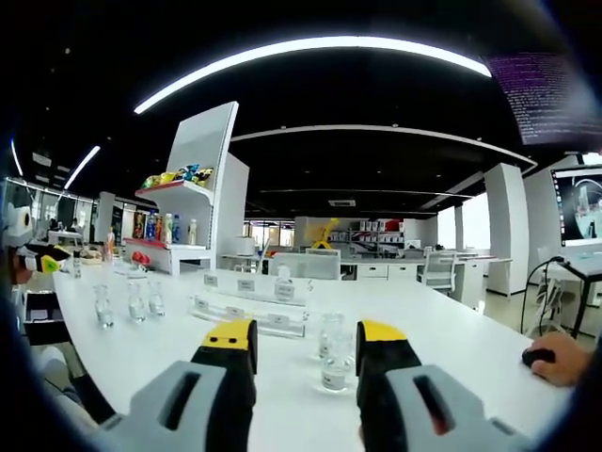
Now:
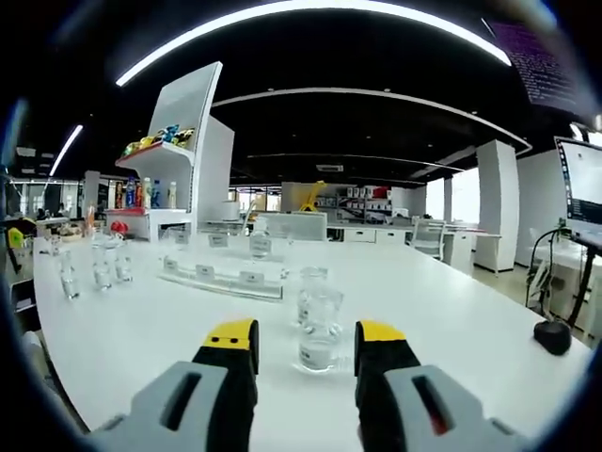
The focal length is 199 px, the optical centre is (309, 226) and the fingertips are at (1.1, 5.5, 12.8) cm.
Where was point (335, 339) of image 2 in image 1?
[349, 368]
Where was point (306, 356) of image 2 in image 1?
[327, 380]
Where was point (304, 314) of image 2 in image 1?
[324, 350]
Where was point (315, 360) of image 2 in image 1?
[334, 383]
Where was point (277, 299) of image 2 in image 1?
[301, 337]
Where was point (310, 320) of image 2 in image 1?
[331, 355]
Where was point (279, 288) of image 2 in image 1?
[302, 327]
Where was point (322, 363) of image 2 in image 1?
[339, 385]
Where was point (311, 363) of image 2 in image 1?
[332, 386]
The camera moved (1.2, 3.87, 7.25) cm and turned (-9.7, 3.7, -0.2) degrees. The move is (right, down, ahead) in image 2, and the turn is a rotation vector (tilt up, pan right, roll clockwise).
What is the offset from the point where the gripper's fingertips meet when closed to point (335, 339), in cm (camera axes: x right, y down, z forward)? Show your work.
Match in image 1: (349, 368)
Lens distortion: too large to triangulate
Estimated depth ≈ 17.6 cm
Right of the camera ≈ 2.6 cm
Down from the camera ≈ 11.4 cm
Offset = (right, down, depth) - fingertips = (2.6, 11.4, 17.6) - (1.1, 5.5, 12.8) = (1.5, 5.9, 4.8) cm
Would the fingertips close on that exact spot? no
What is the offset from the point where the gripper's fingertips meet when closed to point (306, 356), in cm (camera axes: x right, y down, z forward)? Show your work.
Match in image 1: (327, 380)
Lens distortion: too large to triangulate
Estimated depth ≈ 17.1 cm
Right of the camera ≈ -0.3 cm
Down from the camera ≈ 13.2 cm
Offset = (right, down, depth) - fingertips = (-0.3, 13.2, 17.1) - (1.1, 5.5, 12.8) = (-1.4, 7.7, 4.3) cm
Would the fingertips close on that exact spot? no
